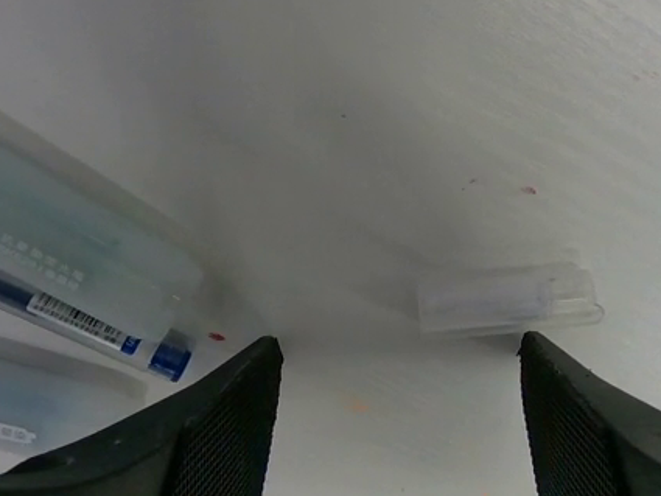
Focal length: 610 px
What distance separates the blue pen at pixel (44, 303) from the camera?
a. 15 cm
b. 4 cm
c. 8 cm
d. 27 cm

a

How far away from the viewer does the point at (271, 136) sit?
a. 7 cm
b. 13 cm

b

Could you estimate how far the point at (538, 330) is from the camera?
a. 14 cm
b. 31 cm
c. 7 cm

a

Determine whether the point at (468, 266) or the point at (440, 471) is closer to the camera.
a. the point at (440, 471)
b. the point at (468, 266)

b

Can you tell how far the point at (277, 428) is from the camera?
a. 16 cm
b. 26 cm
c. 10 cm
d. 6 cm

a

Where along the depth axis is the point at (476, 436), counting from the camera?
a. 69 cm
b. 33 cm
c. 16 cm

c

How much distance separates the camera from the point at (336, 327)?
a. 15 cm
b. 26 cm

a

